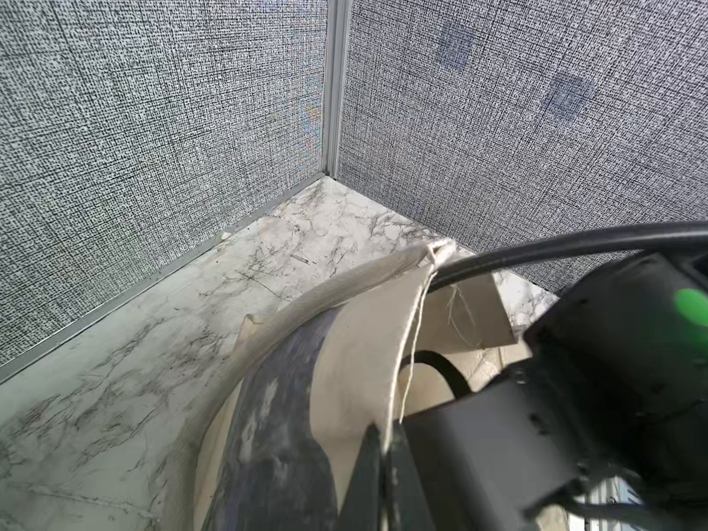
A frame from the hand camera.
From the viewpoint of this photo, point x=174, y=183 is 0.50 metres away.
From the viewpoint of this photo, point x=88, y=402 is 0.39 metres away.
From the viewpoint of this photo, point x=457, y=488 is 0.09 metres away.
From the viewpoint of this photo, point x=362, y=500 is 0.06 metres away.
